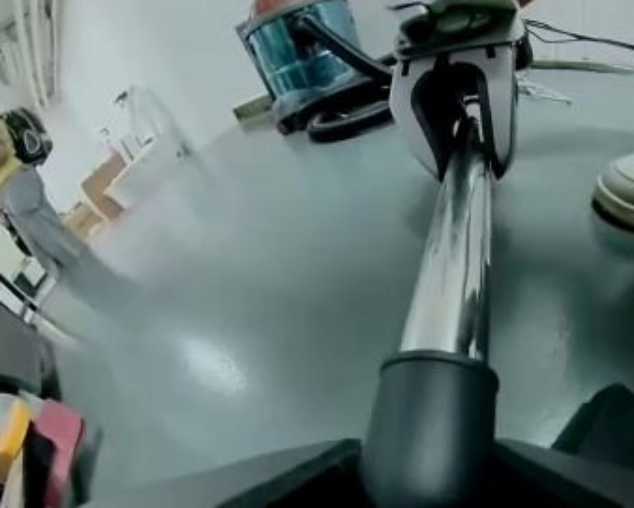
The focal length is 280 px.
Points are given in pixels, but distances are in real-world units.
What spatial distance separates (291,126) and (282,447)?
0.895m

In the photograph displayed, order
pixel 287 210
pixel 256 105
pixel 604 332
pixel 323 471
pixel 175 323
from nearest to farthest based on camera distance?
pixel 323 471
pixel 604 332
pixel 175 323
pixel 287 210
pixel 256 105

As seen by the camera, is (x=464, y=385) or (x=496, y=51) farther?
(x=496, y=51)

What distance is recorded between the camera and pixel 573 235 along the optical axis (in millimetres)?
188

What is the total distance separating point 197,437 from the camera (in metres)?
0.225

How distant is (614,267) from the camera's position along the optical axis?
145 millimetres

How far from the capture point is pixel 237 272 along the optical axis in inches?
15.26

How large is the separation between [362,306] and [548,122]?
1.508 feet

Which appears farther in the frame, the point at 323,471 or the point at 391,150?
the point at 391,150

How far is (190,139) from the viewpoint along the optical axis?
242.8cm

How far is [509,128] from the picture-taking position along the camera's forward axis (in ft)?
0.525

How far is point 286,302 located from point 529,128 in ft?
1.518

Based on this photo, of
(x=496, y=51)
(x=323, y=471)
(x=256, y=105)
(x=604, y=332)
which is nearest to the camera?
(x=323, y=471)

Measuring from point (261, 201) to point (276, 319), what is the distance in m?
0.309

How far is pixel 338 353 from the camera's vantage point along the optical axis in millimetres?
217

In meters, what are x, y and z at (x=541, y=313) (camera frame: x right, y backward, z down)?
(0.156, -0.155, 0.039)

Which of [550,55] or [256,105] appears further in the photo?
[256,105]

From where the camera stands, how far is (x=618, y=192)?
16.4 centimetres

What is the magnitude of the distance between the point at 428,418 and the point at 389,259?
213mm

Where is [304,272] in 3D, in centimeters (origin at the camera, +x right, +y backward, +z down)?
(-1.3, -31.7, 2.0)

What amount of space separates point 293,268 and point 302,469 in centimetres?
27.1

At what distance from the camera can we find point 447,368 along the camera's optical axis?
0.238ft

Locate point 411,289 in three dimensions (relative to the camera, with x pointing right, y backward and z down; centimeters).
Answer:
(7.8, -22.8, 2.9)
